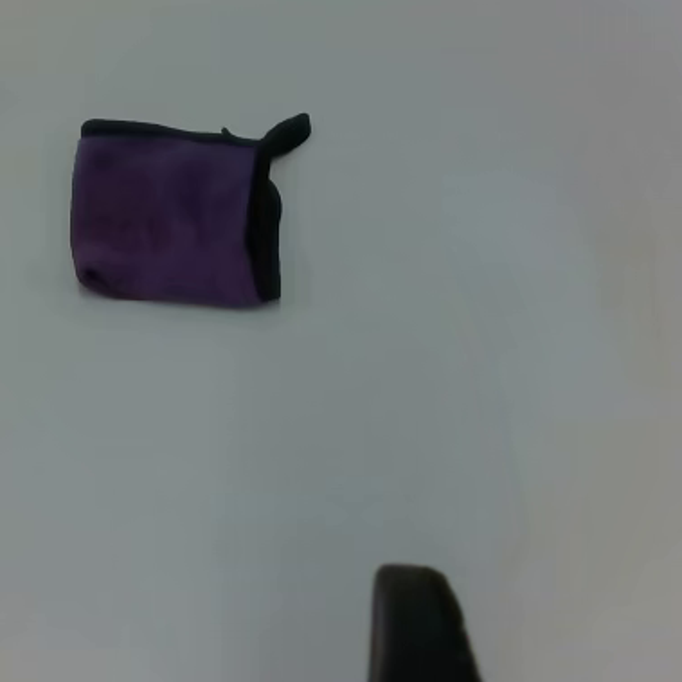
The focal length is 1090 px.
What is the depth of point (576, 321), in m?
0.569
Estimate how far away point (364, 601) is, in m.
0.490
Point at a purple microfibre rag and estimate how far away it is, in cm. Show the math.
Location: (177, 211)
Opposite edges: (72, 210), (279, 210)
Span in pixels = 279 - 72 = 207 px
Real span ~ 10.9 cm
Distance from the camera = focal length * real span / span in pixels = 1090 * 10.9 / 207 = 57.4 cm
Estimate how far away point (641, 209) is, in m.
0.607
